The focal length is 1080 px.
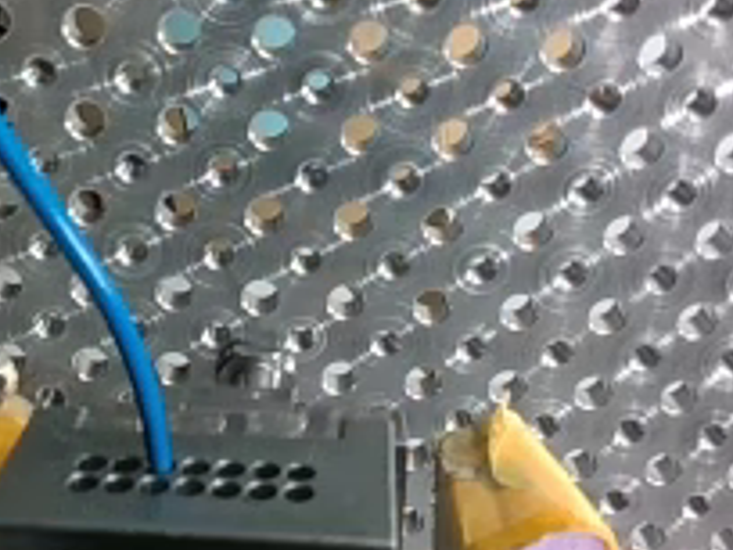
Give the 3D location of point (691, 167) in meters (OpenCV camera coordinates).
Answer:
(0.070, -0.023, 0.245)

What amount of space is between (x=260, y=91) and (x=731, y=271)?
0.372 feet

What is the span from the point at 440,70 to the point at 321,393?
8.1cm

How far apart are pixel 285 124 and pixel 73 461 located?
0.444 ft

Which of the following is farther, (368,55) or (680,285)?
(680,285)

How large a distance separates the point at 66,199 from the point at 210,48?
0.154 feet

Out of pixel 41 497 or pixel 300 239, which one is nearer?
pixel 41 497

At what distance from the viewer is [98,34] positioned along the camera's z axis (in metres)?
0.225

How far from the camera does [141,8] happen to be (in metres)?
0.223

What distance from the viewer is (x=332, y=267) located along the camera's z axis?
0.814 feet

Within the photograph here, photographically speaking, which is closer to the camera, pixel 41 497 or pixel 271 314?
pixel 41 497

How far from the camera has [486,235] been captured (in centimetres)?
24.8

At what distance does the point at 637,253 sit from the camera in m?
0.252

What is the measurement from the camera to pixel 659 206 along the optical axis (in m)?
0.248

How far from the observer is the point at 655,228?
0.250 metres

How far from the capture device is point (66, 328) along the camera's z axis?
9.82 inches

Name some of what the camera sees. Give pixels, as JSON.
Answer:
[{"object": "grey connector", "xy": [185, 490]}]

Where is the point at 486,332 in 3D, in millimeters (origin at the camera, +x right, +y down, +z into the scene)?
(28, 13, 257)
